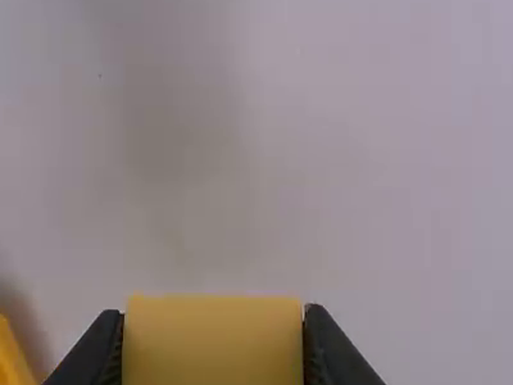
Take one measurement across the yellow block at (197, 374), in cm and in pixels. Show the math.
Real size ≈ 3.0 cm
Edge pixels: (123, 374), (302, 374)
Apparent size = 302 - 123 = 179 px
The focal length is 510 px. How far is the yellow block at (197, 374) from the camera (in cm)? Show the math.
Distance = focal length · real size / apparent size = 510 · 3.0 / 179 = 8.5 cm
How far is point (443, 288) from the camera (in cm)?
17.4
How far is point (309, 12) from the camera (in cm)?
14.2
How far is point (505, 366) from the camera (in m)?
0.188
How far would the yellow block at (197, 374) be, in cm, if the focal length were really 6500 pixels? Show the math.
Distance = focal length · real size / apparent size = 6500 · 3.0 / 179 = 108.9 cm
